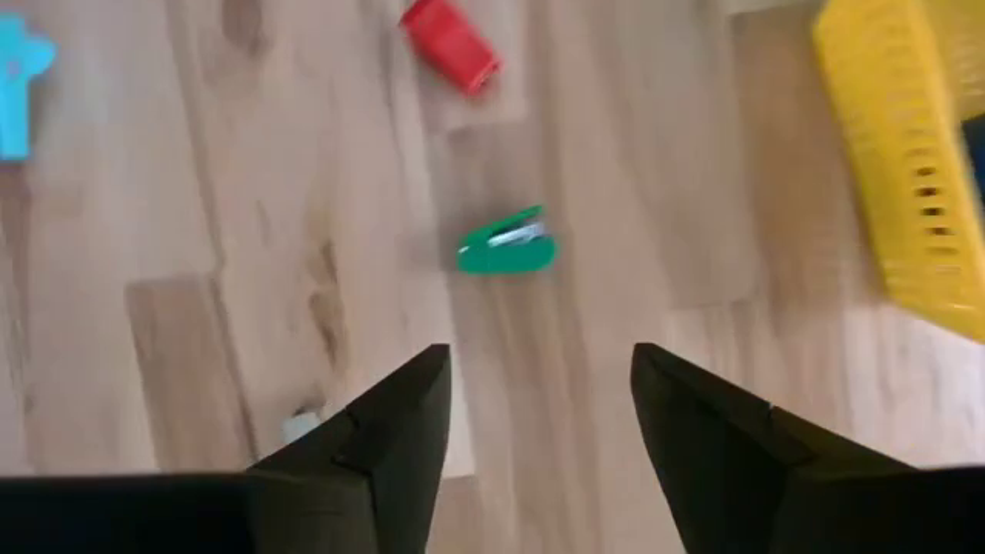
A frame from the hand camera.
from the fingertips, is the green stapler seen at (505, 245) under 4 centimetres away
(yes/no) no
